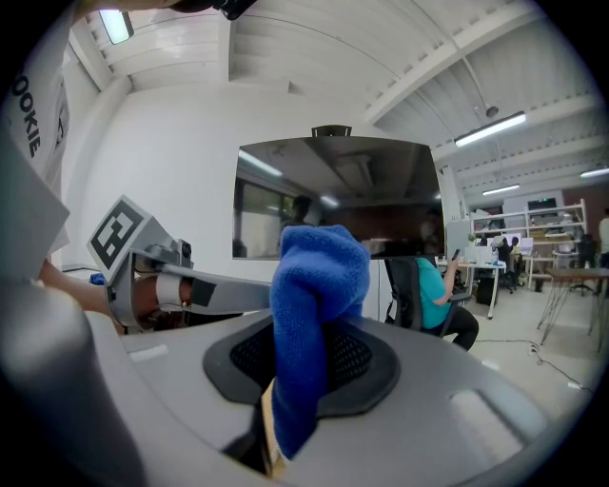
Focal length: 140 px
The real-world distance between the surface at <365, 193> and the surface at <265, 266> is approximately 33.4 inches.
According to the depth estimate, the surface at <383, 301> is 50.2 inches from the camera.
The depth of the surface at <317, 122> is 55.3 inches.
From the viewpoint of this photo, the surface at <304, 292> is 3.0 inches away.
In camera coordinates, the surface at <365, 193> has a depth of 27.1 inches.
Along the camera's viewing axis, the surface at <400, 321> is 34.9 inches out.
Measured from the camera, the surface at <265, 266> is 41.5 inches away.
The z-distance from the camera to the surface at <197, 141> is 41.6 inches.
